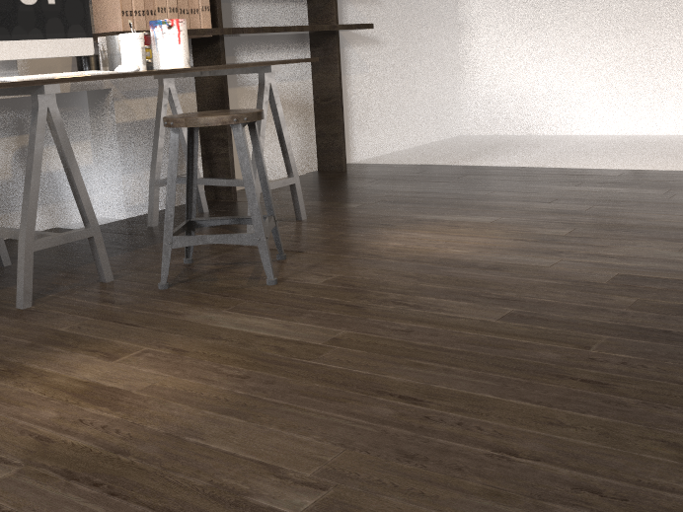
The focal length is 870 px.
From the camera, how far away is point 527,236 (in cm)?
311

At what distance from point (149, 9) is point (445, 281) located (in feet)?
6.18

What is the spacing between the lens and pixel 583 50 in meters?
5.98

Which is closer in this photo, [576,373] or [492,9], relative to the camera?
[576,373]

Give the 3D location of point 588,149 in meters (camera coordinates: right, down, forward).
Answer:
(1.48, -0.64, 5.33)

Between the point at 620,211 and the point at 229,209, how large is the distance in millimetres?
1681

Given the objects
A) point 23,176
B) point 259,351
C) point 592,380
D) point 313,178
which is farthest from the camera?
point 313,178

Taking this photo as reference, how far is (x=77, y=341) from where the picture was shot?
220cm

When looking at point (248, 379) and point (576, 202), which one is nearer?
point (248, 379)

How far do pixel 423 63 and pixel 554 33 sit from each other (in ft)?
2.99

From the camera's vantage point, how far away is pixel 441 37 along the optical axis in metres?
6.24

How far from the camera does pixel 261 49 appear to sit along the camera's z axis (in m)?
4.61

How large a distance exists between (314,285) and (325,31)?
2482 mm

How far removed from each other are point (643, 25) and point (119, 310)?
4.47 metres

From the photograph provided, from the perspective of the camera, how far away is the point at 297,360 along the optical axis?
1993 millimetres

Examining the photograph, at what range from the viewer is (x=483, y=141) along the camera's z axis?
6.10 meters

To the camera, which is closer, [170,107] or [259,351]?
[259,351]

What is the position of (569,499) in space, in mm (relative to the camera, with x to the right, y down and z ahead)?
(340, 363, 1347)

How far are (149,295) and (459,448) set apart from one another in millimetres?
1350

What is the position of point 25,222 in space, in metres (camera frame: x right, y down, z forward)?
(-0.93, -0.10, 2.52)

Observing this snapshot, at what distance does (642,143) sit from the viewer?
215 inches

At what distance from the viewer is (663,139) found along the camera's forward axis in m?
5.57

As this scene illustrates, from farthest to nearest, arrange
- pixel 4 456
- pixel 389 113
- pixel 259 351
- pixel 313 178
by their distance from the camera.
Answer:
pixel 389 113 > pixel 313 178 > pixel 259 351 > pixel 4 456
